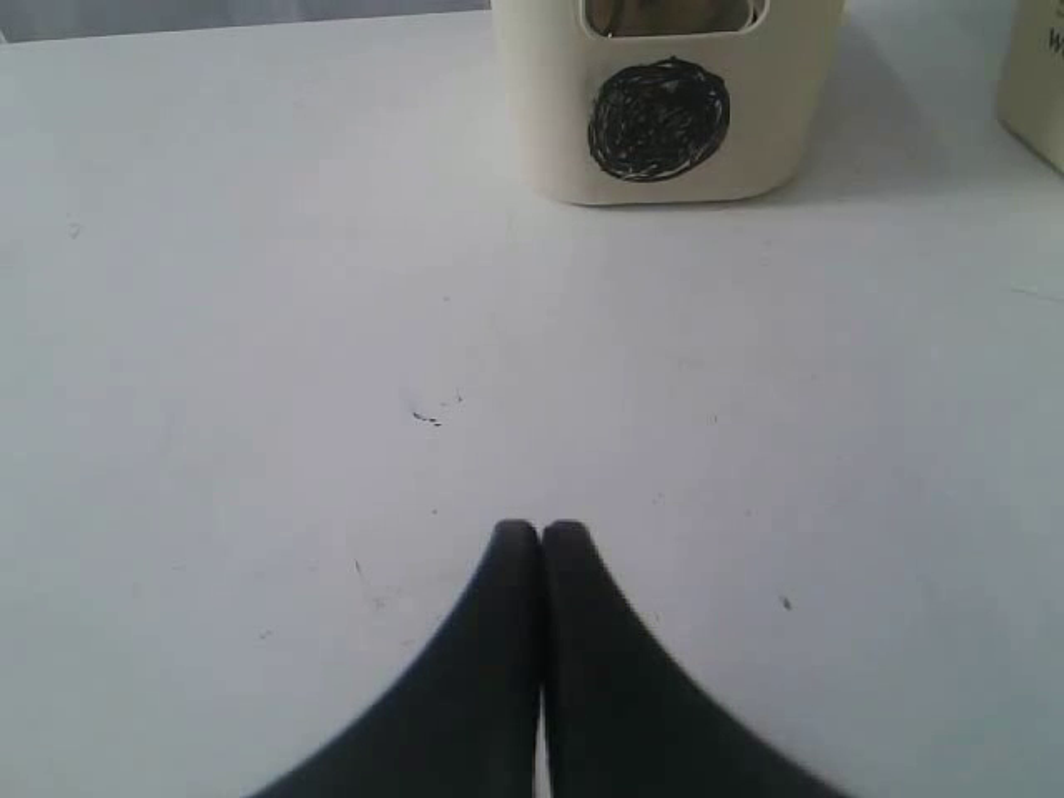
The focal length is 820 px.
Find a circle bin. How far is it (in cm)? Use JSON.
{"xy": [665, 167], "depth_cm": 38.1}
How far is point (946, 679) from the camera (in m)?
0.219
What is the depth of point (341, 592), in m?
0.248
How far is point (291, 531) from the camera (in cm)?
26.7
